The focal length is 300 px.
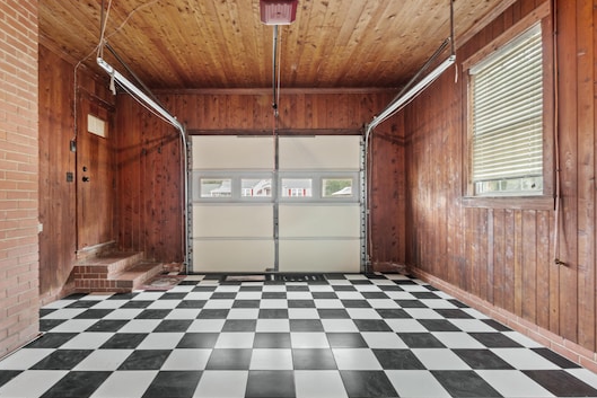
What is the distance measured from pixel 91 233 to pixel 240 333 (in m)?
3.07

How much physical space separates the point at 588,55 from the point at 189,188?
4.81 m

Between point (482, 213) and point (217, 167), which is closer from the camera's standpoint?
point (482, 213)

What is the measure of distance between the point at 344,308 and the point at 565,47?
2981mm

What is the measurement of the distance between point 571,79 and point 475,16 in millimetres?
1330

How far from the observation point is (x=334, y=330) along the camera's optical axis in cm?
280

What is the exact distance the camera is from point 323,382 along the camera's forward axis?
6.53ft

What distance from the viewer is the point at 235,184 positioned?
504 cm

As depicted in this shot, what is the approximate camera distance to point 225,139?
5008 mm

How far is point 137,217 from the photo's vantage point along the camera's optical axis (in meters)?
4.96

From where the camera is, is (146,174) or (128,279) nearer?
(128,279)

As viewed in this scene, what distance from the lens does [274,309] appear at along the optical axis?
10.9 ft

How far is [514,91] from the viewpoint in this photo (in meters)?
2.99

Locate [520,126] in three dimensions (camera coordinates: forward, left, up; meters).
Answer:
(2.93, -2.03, 0.67)

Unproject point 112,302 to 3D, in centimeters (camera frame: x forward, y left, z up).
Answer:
(345, 222, -123)

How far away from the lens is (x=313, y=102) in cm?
517

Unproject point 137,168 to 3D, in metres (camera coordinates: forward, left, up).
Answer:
(4.96, 2.77, 0.52)

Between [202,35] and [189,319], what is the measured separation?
10.3ft

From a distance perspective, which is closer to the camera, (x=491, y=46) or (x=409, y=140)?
(x=491, y=46)

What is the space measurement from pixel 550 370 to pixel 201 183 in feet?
15.1

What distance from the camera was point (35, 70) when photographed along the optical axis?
2451mm

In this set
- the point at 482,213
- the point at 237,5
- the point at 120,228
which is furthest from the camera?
the point at 120,228

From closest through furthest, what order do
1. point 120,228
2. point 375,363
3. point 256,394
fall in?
1. point 256,394
2. point 375,363
3. point 120,228
